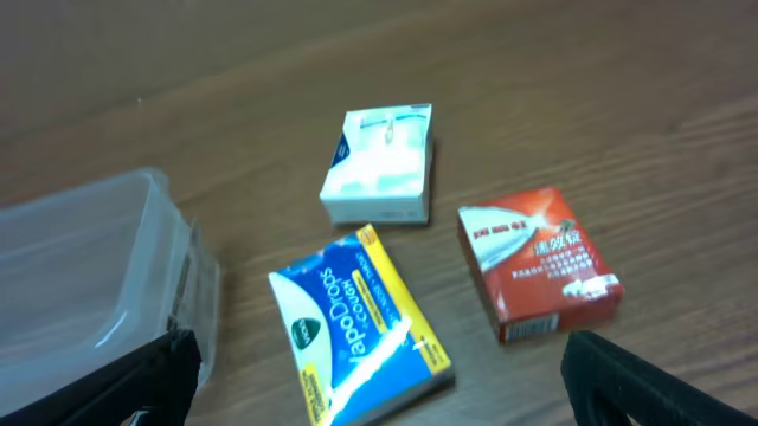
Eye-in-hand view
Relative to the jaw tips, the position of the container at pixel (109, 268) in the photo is higher.
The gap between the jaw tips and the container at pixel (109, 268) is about 12.1 inches.
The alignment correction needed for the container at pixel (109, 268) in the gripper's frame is 8.6 inches to the left and 3.9 inches down.
